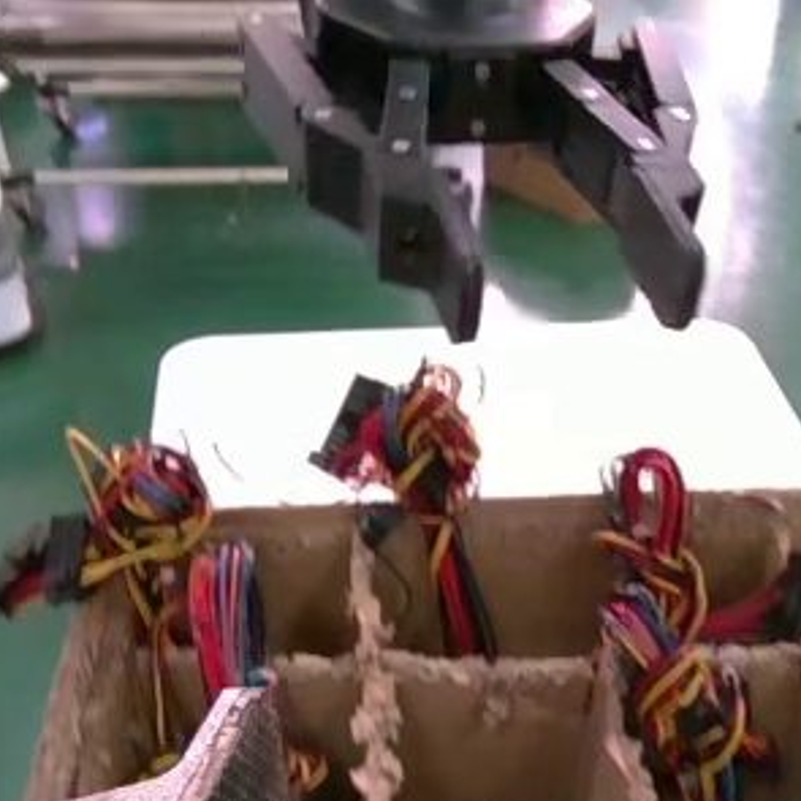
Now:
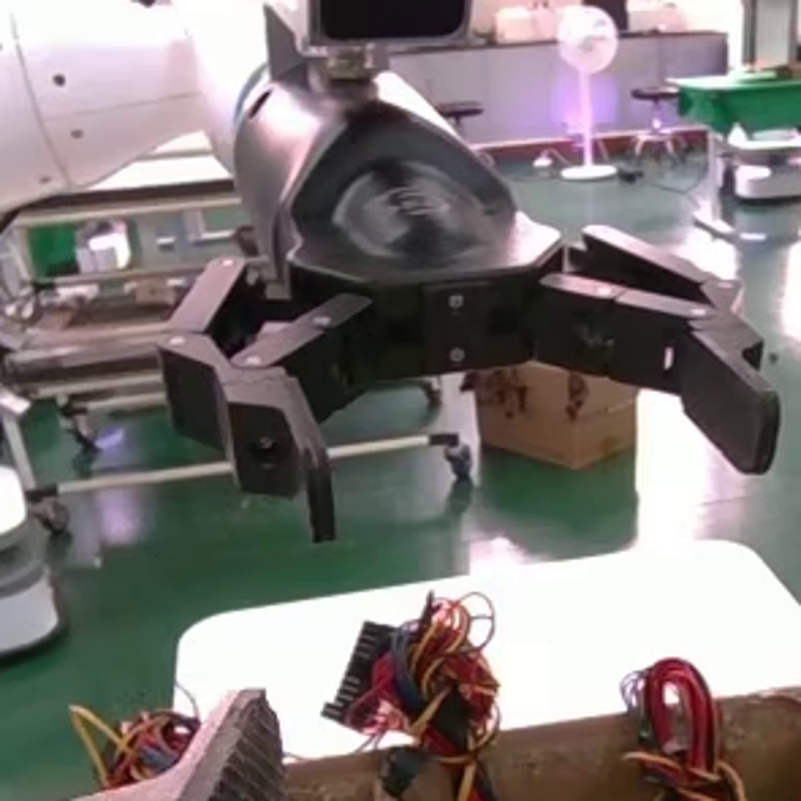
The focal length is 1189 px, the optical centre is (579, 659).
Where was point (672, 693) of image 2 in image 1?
[647, 481]
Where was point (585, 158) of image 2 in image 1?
out of view
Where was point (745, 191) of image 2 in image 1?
out of view
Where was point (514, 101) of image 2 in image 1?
out of view
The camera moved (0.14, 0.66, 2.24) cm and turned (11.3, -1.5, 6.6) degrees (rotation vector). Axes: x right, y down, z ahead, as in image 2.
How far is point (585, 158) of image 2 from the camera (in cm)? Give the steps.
In image 1: out of view, so can't triangulate
Estimated depth ≈ 676.8 cm
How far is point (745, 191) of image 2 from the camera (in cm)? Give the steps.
In image 1: out of view, so can't triangulate
Estimated depth ≈ 580.5 cm
